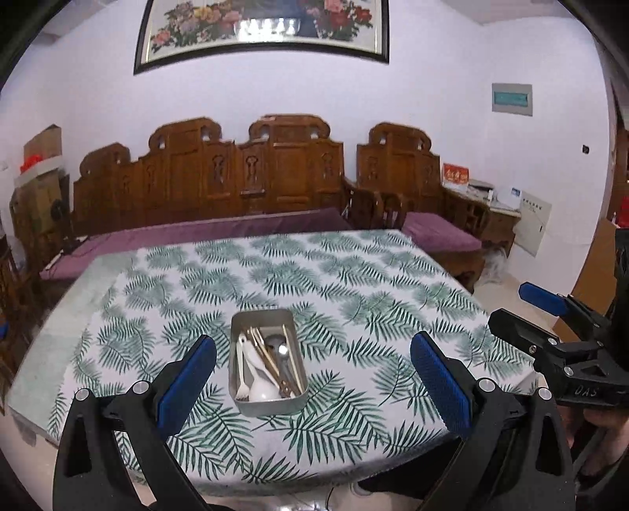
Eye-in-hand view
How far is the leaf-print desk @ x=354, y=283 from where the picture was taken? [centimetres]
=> 66.7 cm
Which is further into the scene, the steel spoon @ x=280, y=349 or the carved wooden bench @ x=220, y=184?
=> the carved wooden bench
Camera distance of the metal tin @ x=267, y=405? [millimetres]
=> 311 mm
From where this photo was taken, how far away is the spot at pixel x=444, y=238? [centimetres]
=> 120.7 cm
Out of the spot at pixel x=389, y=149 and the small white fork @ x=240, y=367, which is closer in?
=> the small white fork @ x=240, y=367
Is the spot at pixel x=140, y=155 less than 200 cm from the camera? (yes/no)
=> yes
